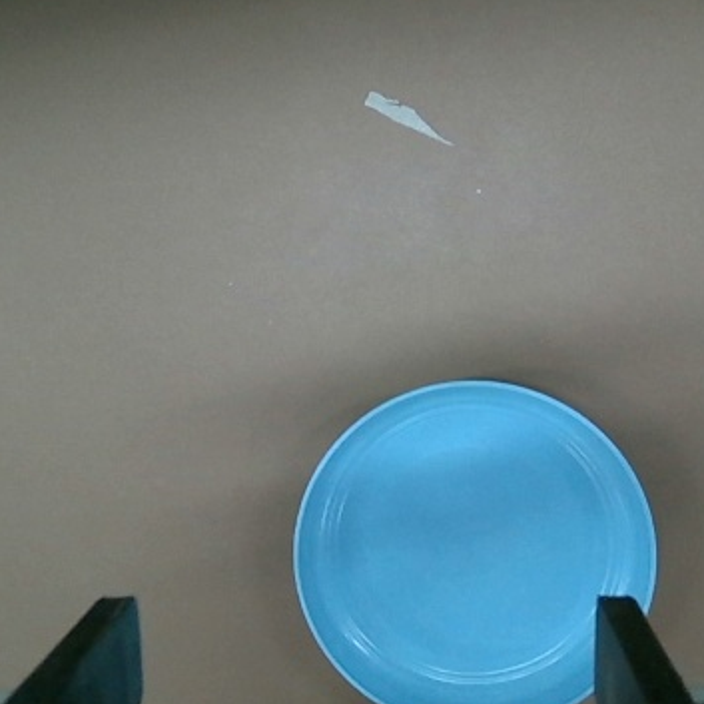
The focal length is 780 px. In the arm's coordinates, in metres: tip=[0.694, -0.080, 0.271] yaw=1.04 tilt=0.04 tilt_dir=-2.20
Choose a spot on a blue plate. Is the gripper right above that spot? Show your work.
Blue plate: pixel (473, 555)
Going straight down, the gripper lands at: (420, 397)
Offset right in the image ≈ 0.029 m
Offset up in the image ≈ -0.094 m
Image right, in the arm's axes = (cos(yaw), sin(yaw)) = (cos(1.04), sin(1.04)) = (0.506, 0.862)
Image up, in the arm's axes = (-sin(yaw), cos(yaw)) = (-0.862, 0.506)
Move = offset right × image right + offset up × image up = 0.029 × (0.506, 0.862) + (-0.094) × (-0.862, 0.506) = (0.096, -0.023) m
Target = tip + move = (0.694, -0.080) + (0.096, -0.023) = (0.790, -0.103) m
Distance to move = √(0.096² + (-0.023)²) = 0.099 m
Lined up (within 0.02 m)? 0.099 ≥ 0.02, so no
